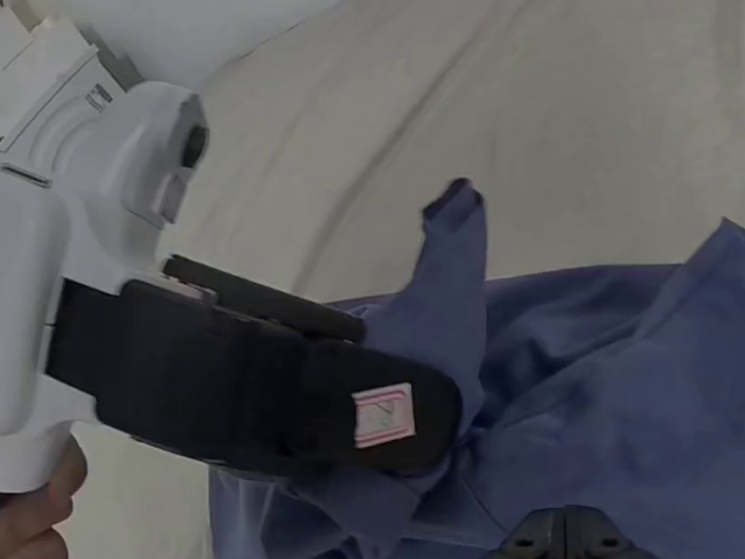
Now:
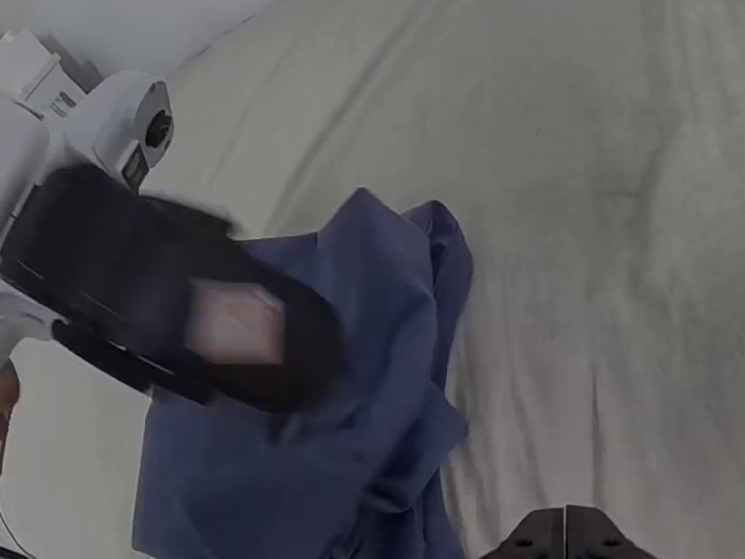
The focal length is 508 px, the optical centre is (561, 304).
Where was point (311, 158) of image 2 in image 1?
[371, 171]
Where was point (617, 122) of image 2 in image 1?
[696, 161]
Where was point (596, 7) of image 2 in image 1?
[668, 44]
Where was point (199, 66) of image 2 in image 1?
[240, 71]
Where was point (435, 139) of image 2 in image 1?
[507, 163]
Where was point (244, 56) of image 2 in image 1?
[291, 64]
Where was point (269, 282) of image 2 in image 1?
moved
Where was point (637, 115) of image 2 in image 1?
[717, 155]
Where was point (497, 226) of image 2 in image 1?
[576, 256]
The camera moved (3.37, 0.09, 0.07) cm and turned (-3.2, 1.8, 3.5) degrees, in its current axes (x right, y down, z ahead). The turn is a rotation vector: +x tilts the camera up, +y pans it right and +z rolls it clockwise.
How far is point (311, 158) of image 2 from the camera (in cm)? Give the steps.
Match in image 1: (371, 171)
Lens distortion: too large to triangulate
Depth by eye ≈ 39.4 cm
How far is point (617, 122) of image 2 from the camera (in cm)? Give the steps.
Match in image 1: (696, 161)
Lens distortion: too large to triangulate
Depth by eye ≈ 29.0 cm
